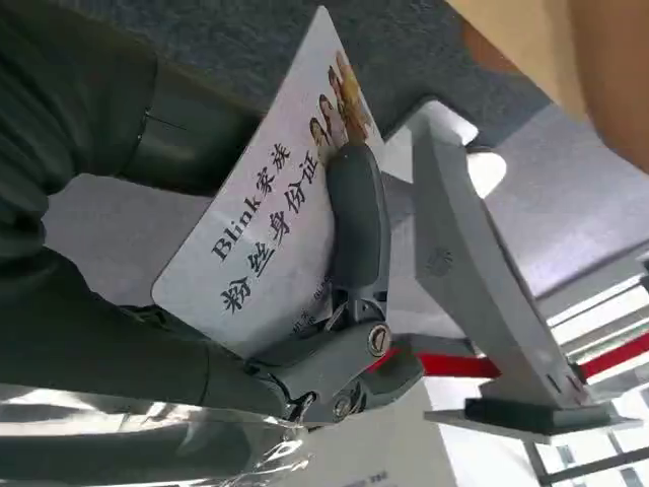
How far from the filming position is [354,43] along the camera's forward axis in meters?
1.157

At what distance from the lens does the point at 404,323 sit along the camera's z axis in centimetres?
272.7

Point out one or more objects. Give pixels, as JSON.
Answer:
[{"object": "white card", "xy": [265, 203]}]

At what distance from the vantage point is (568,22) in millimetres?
387

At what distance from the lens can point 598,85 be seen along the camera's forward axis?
412 mm

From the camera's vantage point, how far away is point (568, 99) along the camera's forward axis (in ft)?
1.497

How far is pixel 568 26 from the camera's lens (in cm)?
38.9
